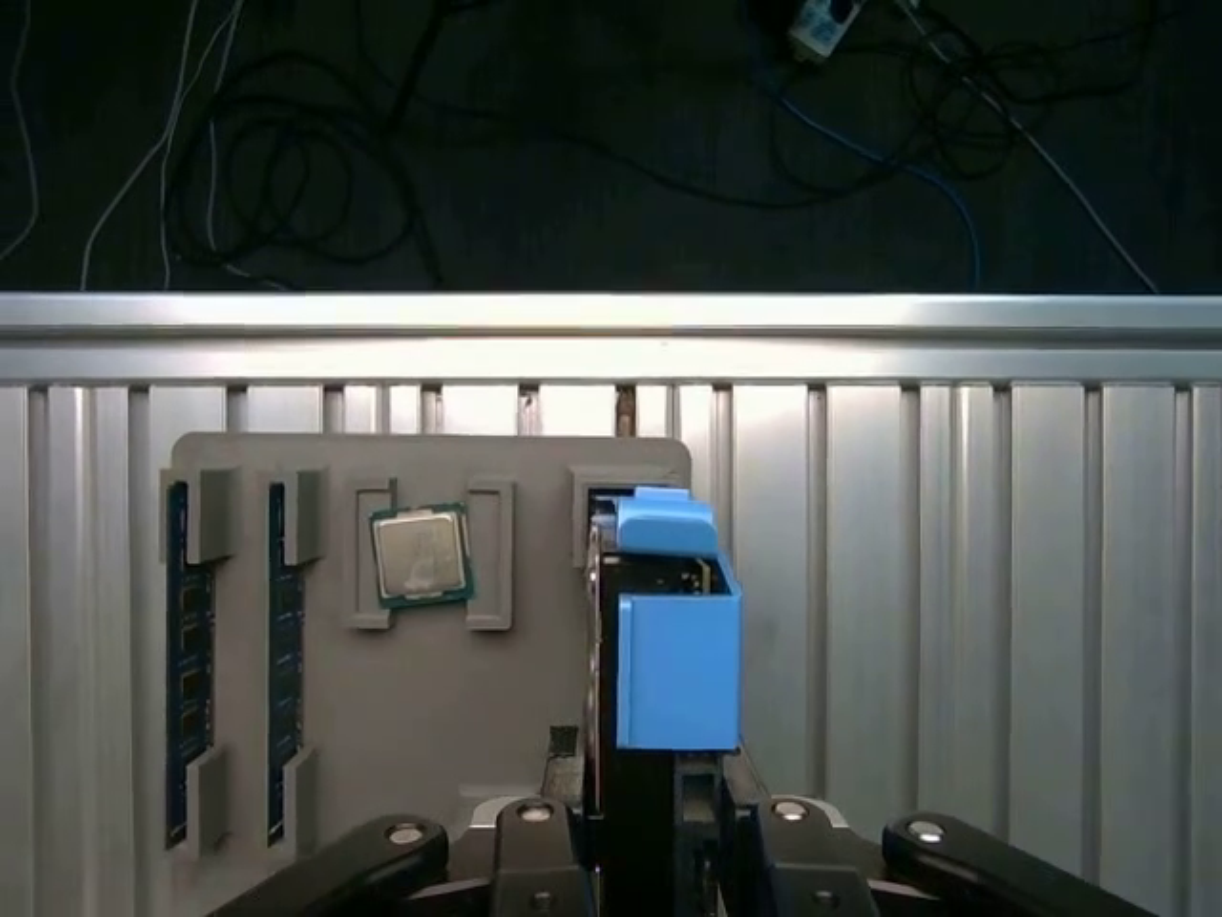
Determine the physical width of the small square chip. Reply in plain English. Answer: Something like 0.037 m.
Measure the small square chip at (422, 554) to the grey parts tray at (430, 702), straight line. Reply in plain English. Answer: Just about 0.062 m.
